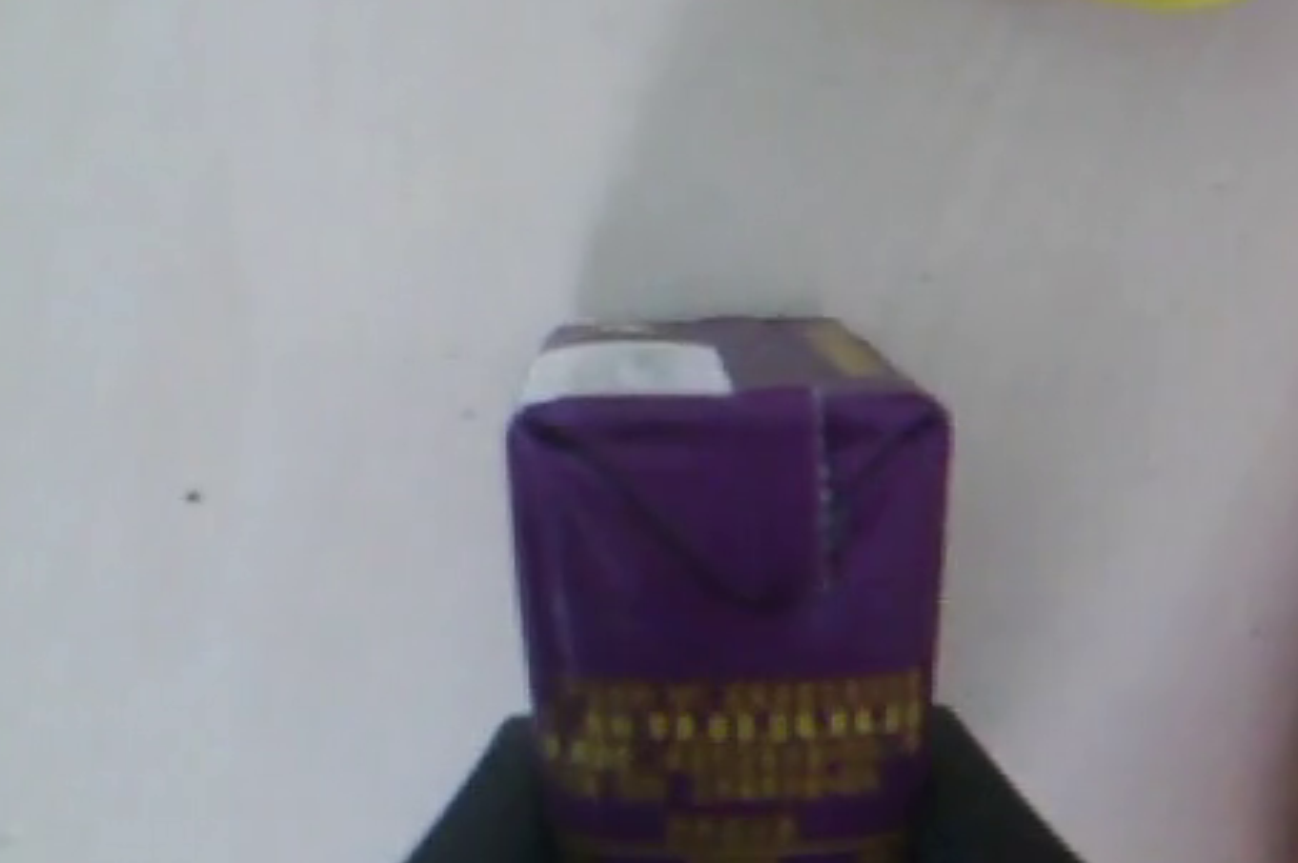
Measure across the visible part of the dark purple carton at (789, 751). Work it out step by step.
Actual size ~ 2.6 cm
Opposite edges: (541, 751), (924, 751)
Size in the image = 924 - 541 = 383 px
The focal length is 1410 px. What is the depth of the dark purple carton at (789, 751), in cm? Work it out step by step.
Distance = focal length * actual size / size in the image = 1410 * 2.6 / 383 = 9.6 cm
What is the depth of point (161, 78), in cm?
13.4
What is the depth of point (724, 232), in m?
0.144
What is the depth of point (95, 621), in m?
0.142
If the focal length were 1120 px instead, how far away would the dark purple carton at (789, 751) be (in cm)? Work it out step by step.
Distance = focal length * actual size / size in the image = 1120 * 2.6 / 383 = 7.6 cm
